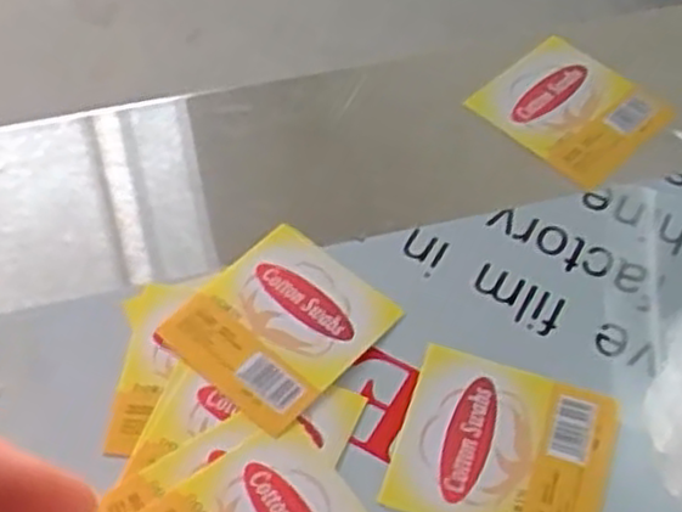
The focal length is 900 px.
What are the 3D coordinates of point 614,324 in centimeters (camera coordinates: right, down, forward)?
(6.3, 1.6, 20.7)

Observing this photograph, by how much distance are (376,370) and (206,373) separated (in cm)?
3.8

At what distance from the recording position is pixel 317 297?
0.687 feet

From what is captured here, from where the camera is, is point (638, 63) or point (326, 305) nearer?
point (326, 305)

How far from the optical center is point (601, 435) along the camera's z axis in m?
0.189

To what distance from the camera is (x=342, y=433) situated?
19.1 centimetres

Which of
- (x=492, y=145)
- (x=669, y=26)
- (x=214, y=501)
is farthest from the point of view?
(x=669, y=26)

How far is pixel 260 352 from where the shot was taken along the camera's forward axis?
201 mm

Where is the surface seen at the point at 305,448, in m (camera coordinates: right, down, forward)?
(-0.007, 0.040, 0.188)

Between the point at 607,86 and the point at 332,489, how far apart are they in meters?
0.136

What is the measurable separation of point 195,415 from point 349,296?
45 millimetres

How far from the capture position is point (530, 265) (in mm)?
216

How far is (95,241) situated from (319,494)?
3.38 inches

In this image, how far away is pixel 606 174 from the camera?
9.10 inches

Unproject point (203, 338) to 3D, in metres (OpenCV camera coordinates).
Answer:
(-0.031, 0.019, 0.204)

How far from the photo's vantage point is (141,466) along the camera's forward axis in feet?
0.612

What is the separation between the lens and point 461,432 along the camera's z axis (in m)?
0.191

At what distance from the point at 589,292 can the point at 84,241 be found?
0.122 meters

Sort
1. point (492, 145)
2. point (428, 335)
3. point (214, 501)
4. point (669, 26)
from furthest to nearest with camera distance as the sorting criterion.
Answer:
1. point (669, 26)
2. point (492, 145)
3. point (428, 335)
4. point (214, 501)

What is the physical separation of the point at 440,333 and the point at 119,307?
7.5 cm

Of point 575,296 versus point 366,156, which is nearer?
point 575,296

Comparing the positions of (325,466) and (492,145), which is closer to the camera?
(325,466)

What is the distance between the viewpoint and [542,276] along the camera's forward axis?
8.43 inches
